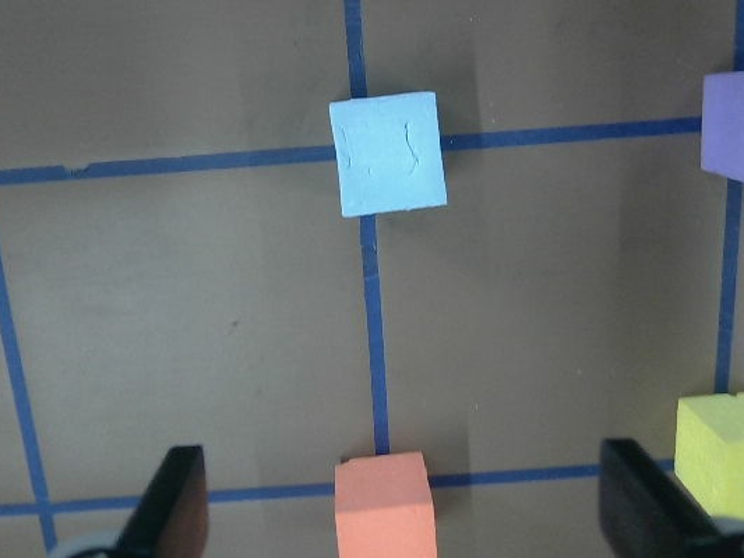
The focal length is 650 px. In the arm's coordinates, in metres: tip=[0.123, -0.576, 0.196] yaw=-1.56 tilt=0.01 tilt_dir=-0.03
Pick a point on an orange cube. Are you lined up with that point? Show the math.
Orange cube: pixel (383, 494)
Going straight down, the gripper lands at: (370, 276)
Offset right in the image ~ 0.004 m
Offset up in the image ~ -0.139 m
Image right, in the arm's axes = (cos(yaw), sin(yaw)) = (cos(-1.56), sin(-1.56)) = (0.011, -1.000)
Image up, in the arm's axes = (-sin(yaw), cos(yaw)) = (1.000, 0.011)
Move = offset right * image right + offset up * image up = 0.004 * (0.011, -1.000) + (-0.139) * (1.000, 0.011) = (-0.139, -0.006) m
New position = tip + move = (0.123, -0.576) + (-0.139, -0.006) = (-0.016, -0.582) m
Distance to move = sqrt((-0.139)**2 + (-0.006)**2) = 0.139 m
Lined up (within 0.02 m)? 0.139 >= 0.02, so no
